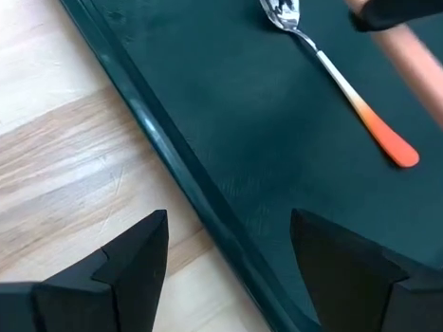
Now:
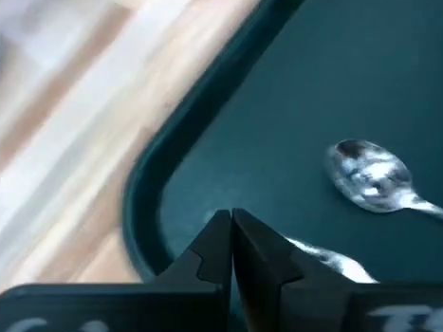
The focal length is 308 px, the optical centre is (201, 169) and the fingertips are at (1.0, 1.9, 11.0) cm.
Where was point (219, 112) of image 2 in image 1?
out of view
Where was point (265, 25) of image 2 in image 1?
out of view
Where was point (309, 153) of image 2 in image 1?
out of view
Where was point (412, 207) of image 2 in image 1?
[293, 32]
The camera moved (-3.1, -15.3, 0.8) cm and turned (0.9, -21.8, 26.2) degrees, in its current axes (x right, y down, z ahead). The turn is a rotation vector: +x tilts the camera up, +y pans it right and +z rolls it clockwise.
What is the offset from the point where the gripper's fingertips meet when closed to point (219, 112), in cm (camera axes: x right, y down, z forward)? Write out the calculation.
Same point in image 1: out of view, so can't triangulate
Depth by eye ≈ 23.8 cm
Right of the camera = (x - centre x) · depth / focal length = (219 - 201) · 23.8 / 308 = 1.4 cm
Down from the camera = (y - centre y) · depth / focal length = (112 - 169) · 23.8 / 308 = -4.4 cm
From the fingertips = (right, down, depth) - fingertips = (1.4, -4.4, 23.8) - (1.0, 1.9, 11.0) = (0.4, -6.3, 12.8) cm
Would closing now pinch that exact spot? no
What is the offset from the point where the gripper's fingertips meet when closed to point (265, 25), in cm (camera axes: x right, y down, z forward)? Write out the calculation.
Same point in image 1: out of view, so can't triangulate
Depth by eye ≈ 24.1 cm
Right of the camera = (x - centre x) · depth / focal length = (265 - 201) · 24.1 / 308 = 5.0 cm
Down from the camera = (y - centre y) · depth / focal length = (25 - 169) · 24.1 / 308 = -11.3 cm
From the fingertips = (right, down, depth) - fingertips = (5.0, -11.3, 24.1) - (1.0, 1.9, 11.0) = (4.0, -13.2, 13.1) cm
Would closing now pinch that exact spot? no
